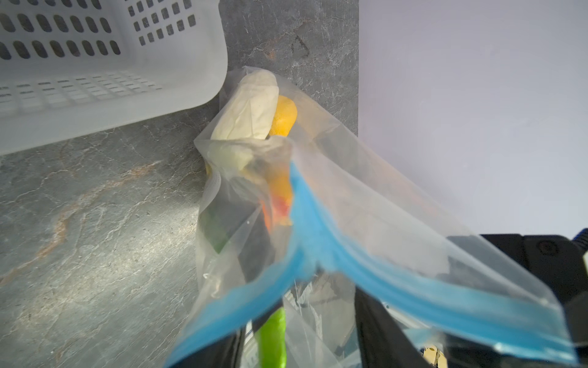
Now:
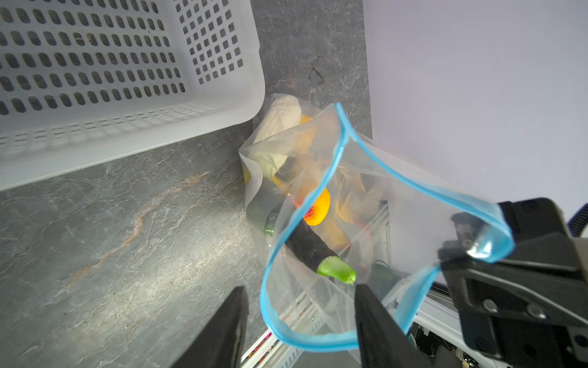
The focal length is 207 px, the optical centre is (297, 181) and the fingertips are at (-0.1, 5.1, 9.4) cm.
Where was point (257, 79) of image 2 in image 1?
[216, 47]
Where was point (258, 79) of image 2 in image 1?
[216, 47]
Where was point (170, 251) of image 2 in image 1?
[110, 258]
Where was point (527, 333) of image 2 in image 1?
out of view
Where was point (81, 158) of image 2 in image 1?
out of view
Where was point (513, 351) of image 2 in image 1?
out of view
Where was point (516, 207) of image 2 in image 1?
[528, 244]
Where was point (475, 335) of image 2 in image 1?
out of view
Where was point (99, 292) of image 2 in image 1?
[5, 317]
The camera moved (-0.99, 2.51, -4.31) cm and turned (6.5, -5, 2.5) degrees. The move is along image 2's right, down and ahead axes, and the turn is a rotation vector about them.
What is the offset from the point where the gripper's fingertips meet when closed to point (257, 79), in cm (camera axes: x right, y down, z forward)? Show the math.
In image 1: (216, 47)
Lens distortion: small
Corrected for the turn = (216, 47) rotated by (-6.5, 5, -2.5) degrees = (236, 84)
Parallax in x = 236 - 257 = -21 px
Pixels from centre = 236 - 297 = -61 px
Depth = (focal length × move right - pixels from centre × move ahead) / parallax = (207 × (-0.99) - (-61) × (-4.31)) / (-21) = (-204.93 - 262.91) / (-21) = -467.84 / (-21) = 22.3 cm
Right of the camera ≈ -4.3 cm
Down from the camera ≈ -10.2 cm
Offset = (right, down, depth) - fingertips = (-4.3, -10.2, 22.3) - (-0.1, 5.1, 9.4) = (-4.2, -15.3, 12.9) cm
Is that point where the fingertips would close? no
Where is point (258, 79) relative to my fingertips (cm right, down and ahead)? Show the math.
In image 1: (216, 47)
Lens distortion: small
Corrected for the turn = (216, 47) rotated by (-6.5, 5, -2.5) degrees = (236, 84)
Parallax in x = 236 - 258 = -22 px
Pixels from centre = 236 - 297 = -61 px
Depth = (focal length × move right - pixels from centre × move ahead) / parallax = (207 × (-0.99) - (-61) × (-4.31)) / (-22) = (-204.93 - 262.91) / (-22) = -467.84 / (-22) = 21.3 cm
Right of the camera ≈ -4.0 cm
Down from the camera ≈ -9.8 cm
Offset = (right, down, depth) - fingertips = (-4.0, -9.8, 21.3) - (-0.1, 5.1, 9.4) = (-3.9, -14.9, 11.9) cm
Is that point where the fingertips would close? no
